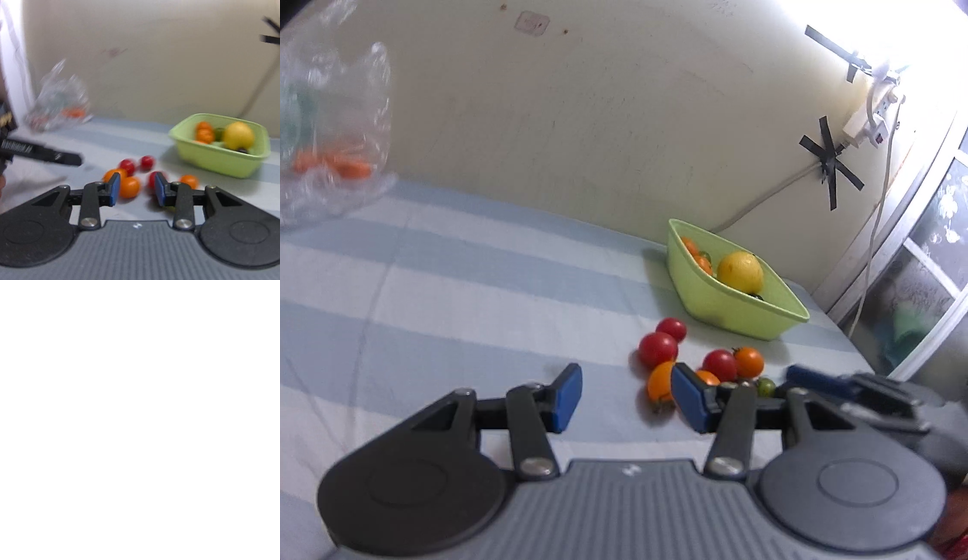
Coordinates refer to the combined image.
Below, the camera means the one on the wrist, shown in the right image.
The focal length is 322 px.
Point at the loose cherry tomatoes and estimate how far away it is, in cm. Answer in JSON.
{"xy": [658, 348], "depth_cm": 24.1}
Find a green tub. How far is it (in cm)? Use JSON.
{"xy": [731, 301], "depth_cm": 31.5}
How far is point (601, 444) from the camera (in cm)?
18.2
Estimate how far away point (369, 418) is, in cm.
12.1
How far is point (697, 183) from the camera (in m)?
0.450
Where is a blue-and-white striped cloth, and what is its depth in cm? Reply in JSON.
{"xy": [461, 275], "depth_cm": 23.7}
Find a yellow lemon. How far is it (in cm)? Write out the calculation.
Location: (741, 272)
Endpoints: (718, 262), (764, 279)
Apparent size = √((764 − 718)² + (279 − 262)²) = 49 px
Real size ≈ 6.7 cm
Distance = focal length × real size / apparent size = 322 × 6.7 / 49 = 44.0 cm
